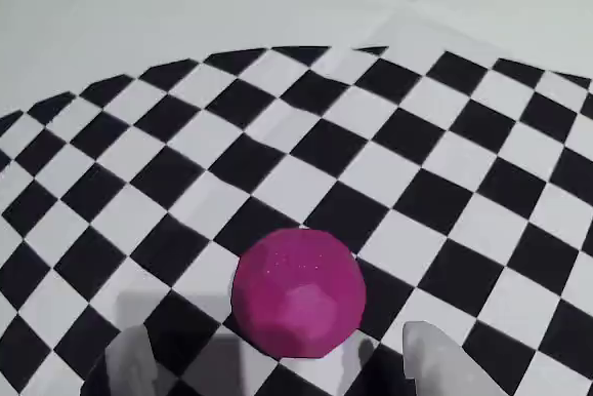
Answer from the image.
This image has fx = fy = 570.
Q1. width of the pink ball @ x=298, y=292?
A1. ~33 mm

